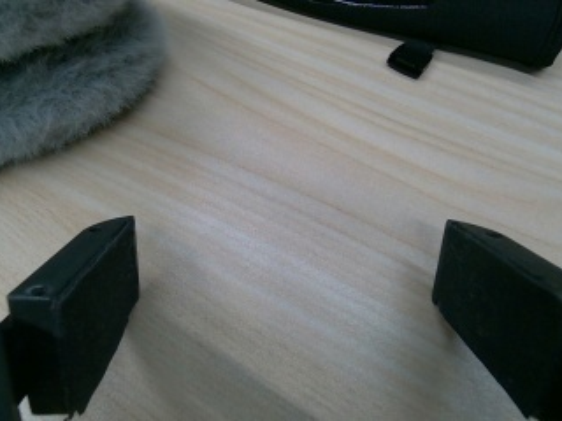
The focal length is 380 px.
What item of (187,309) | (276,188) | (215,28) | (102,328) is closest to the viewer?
(102,328)

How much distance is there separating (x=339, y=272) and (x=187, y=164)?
2.35 inches

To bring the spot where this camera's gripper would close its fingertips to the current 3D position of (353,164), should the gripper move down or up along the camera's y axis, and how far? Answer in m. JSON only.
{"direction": "up", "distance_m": 0.022}

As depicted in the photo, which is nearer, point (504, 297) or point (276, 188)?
point (504, 297)

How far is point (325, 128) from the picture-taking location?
0.14 meters

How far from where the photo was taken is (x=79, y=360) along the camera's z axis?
0.204 ft

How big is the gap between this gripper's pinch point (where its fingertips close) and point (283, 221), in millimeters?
6

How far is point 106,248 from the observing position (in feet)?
0.23

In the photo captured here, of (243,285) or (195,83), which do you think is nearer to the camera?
(243,285)

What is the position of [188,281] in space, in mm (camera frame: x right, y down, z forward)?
(-26, 20, 106)

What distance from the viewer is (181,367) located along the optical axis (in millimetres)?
96

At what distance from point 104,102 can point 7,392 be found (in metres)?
0.10

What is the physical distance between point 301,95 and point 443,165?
0.180ft

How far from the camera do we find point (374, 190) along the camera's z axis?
12.5 cm

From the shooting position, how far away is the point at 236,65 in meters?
0.15

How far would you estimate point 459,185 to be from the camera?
12.8 cm

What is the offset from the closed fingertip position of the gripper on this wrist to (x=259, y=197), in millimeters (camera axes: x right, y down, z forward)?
(-6, -11, 8)

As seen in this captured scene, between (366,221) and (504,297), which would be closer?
(504,297)

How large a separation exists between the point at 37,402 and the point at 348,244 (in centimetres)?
8.5

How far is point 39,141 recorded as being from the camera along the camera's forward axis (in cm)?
11.8

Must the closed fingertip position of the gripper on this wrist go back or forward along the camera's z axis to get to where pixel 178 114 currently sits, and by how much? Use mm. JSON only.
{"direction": "forward", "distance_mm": 21}

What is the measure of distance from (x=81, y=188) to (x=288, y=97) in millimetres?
79

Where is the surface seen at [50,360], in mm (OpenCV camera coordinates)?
(-37, 24, 57)

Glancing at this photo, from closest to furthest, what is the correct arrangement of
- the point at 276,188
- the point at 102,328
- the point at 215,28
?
the point at 102,328
the point at 276,188
the point at 215,28

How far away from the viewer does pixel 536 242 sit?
0.397 feet

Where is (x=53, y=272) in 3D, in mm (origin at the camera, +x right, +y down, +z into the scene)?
(-39, 11, 62)

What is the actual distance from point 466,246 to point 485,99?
0.09m
